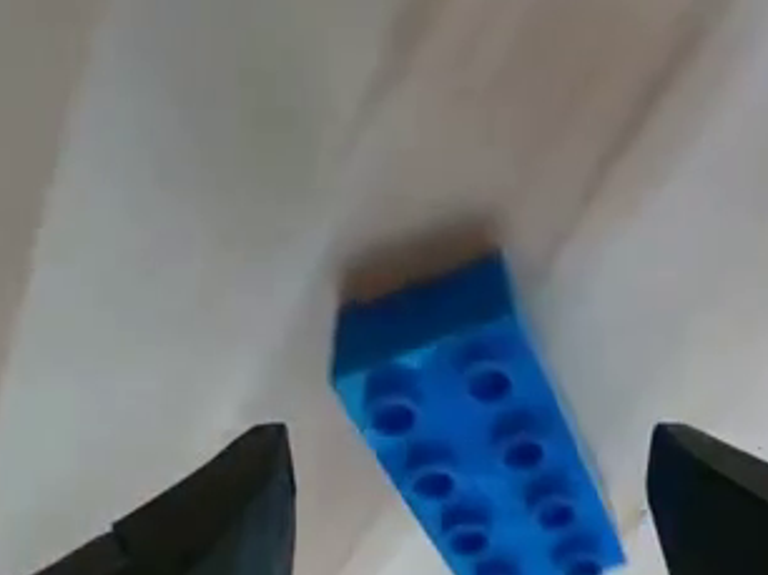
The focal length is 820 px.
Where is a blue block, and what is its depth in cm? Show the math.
Pixel: (475, 463)
Edge pixels: (386, 477), (560, 405)
Apparent size = sqrt((560 - 386)^2 + (477 - 405)^2) = 188 px
Real size ≈ 3.2 cm
Depth = focal length * real size / apparent size = 820 * 3.2 / 188 = 14.0 cm
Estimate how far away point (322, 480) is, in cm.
17.0
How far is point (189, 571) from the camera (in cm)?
6.8
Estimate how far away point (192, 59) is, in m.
0.118
